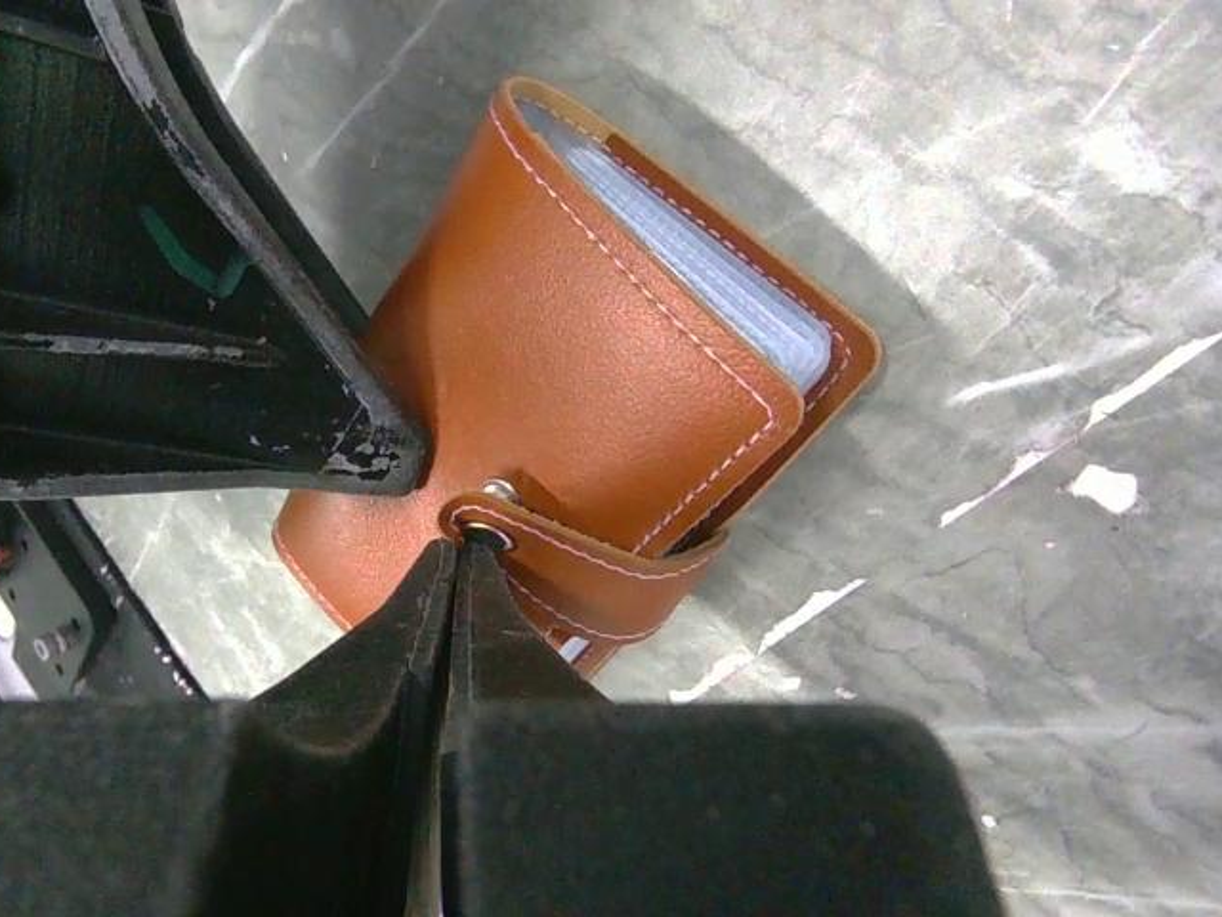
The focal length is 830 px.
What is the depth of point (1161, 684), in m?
0.12
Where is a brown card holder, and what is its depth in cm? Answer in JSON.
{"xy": [592, 392], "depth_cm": 12.7}
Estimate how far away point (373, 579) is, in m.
0.17
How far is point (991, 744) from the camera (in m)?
0.13
